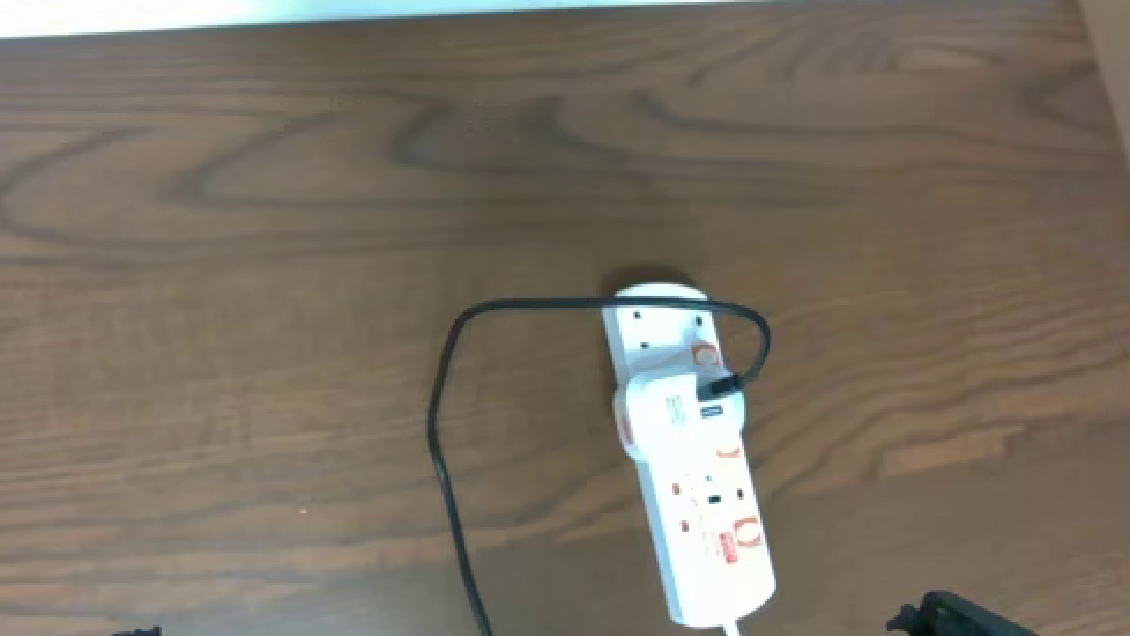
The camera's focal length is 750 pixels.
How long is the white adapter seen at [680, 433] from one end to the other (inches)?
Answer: Taking its longest dimension, the white adapter seen at [680, 433] measures about 7.5 inches.
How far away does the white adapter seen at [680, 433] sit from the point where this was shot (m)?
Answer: The estimated depth of the white adapter seen at [680, 433] from the camera is 0.417 meters.
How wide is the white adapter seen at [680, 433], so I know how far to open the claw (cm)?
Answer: The real-world width of the white adapter seen at [680, 433] is close to 6.7 centimeters.
